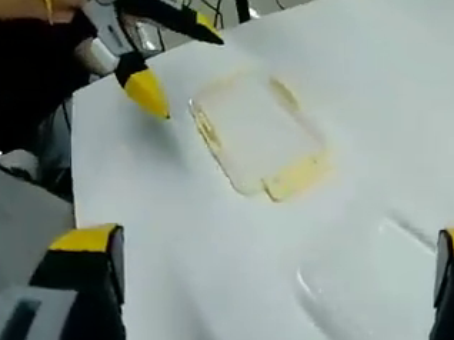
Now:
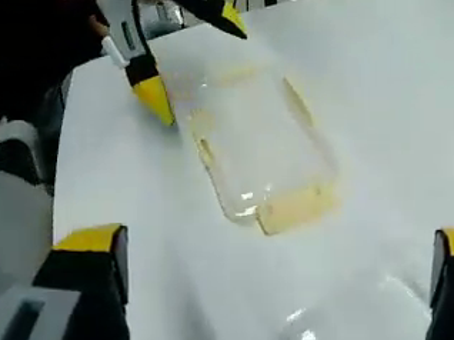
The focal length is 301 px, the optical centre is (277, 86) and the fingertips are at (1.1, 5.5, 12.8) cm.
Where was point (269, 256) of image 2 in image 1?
[278, 217]
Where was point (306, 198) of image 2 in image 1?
[305, 168]
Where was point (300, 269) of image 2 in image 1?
[307, 223]
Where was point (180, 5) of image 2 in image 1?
[158, 23]
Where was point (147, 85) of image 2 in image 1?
[138, 77]
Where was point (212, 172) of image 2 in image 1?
[219, 158]
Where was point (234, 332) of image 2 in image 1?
[255, 283]
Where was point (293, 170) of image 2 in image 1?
[289, 148]
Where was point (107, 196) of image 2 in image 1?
[125, 193]
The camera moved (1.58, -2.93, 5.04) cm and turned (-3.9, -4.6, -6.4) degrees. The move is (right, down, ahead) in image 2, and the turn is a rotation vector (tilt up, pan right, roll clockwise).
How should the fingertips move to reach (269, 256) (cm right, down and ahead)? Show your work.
Same point in image 1: (278, 217)
Lens distortion: too large to triangulate
Depth ~ 19.7 cm
Right of the camera ~ -0.6 cm
Down from the camera ~ 12.5 cm
From the fingertips = (right, down, depth) - fingertips = (-0.6, 12.5, 19.7) - (1.1, 5.5, 12.8) = (-1.7, 7.0, 6.9) cm
If I closed now, would that point be between the fingertips? no
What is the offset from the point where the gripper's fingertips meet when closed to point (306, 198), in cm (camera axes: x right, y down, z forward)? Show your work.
Same point in image 1: (305, 168)
Lens distortion: too large to triangulate
Depth ~ 23.3 cm
Right of the camera ~ 2.4 cm
Down from the camera ~ 9.2 cm
From the fingertips = (right, down, depth) - fingertips = (2.4, 9.2, 23.3) - (1.1, 5.5, 12.8) = (1.3, 3.7, 10.5) cm
If I closed now, would that point be between the fingertips? no
